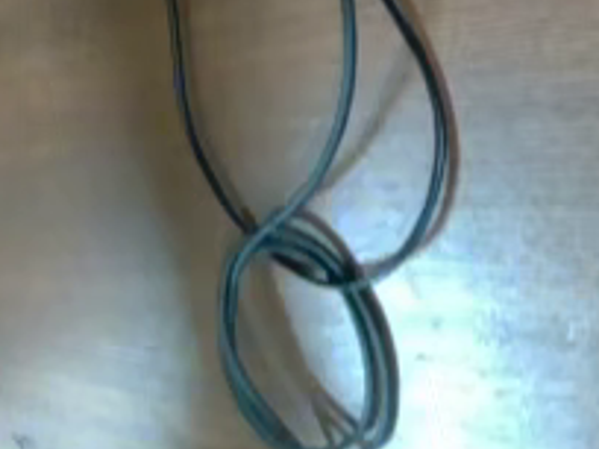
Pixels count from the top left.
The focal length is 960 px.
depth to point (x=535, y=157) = 27.5 centimetres
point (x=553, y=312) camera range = 29.2 centimetres
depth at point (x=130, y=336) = 47.3 centimetres
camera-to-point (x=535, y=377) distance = 30.6 centimetres
